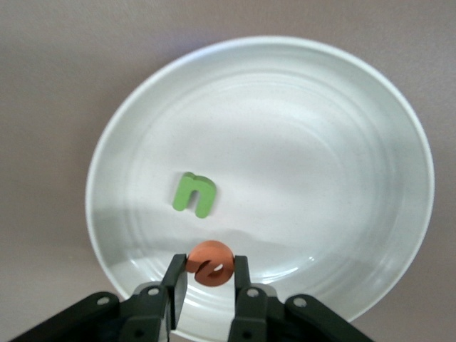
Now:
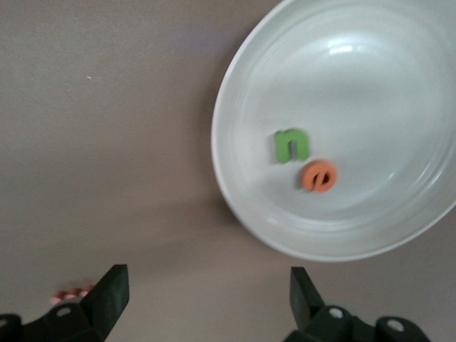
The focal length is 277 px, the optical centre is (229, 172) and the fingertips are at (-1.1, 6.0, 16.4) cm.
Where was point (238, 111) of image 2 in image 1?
[151, 129]
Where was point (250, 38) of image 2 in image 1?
[195, 56]
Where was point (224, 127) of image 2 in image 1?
[124, 138]
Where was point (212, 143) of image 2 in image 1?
[96, 149]
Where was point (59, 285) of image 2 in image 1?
out of view
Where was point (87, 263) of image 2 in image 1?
out of view
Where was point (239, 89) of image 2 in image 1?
[161, 105]
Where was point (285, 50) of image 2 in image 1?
[235, 91]
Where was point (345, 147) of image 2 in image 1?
[253, 224]
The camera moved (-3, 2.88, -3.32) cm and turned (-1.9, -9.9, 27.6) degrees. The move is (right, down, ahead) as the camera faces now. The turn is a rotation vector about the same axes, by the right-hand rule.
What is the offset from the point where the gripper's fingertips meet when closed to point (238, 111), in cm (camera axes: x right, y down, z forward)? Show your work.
Match in image 1: (151, 129)
Lens distortion: small
Without the rotation = (151, 129) rotated by (1.9, 9.9, -27.6) degrees = (186, 150)
Disparity in x = 186 - 238 = -52 px
Pixels from centre = 186 - 229 = -43 px
Depth = (focal length * move right - pixels from centre * move ahead) / disparity = (277 * (-3) - (-43) * (-3.32)) / (-52) = (-831 - 142.76) / (-52) = -973.76 / (-52) = 18.7 cm
Right of the camera = (x - centre x) * depth / focal length = (238 - 229) * 18.7 / 277 = 0.6 cm
Down from the camera = (y - centre y) * depth / focal length = (111 - 172) * 18.7 / 277 = -4.1 cm
From the fingertips = (right, down, depth) - fingertips = (0.6, -4.1, 18.7) - (-1.1, 6.0, 16.4) = (1.7, -10.1, 2.3) cm
Between the fingers? no
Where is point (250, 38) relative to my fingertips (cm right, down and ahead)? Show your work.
Match in image 1: (195, 56)
Lens distortion: small
Without the rotation = (195, 56) rotated by (1.9, 9.9, -27.6) degrees = (190, 66)
Disparity in x = 190 - 250 = -60 px
Pixels from centre = 190 - 229 = -39 px
Depth = (focal length * move right - pixels from centre * move ahead) / disparity = (277 * (-3) - (-39) * (-3.32)) / (-60) = (-831 - 129.48) / (-60) = -960.48 / (-60) = 16.0 cm
Right of the camera = (x - centre x) * depth / focal length = (250 - 229) * 16.0 / 277 = 1.2 cm
Down from the camera = (y - centre y) * depth / focal length = (38 - 172) * 16.0 / 277 = -7.7 cm
From the fingertips = (right, down, depth) - fingertips = (1.2, -7.7, 16.0) - (-1.1, 6.0, 16.4) = (2.3, -13.7, -0.4) cm
Between the fingers? no
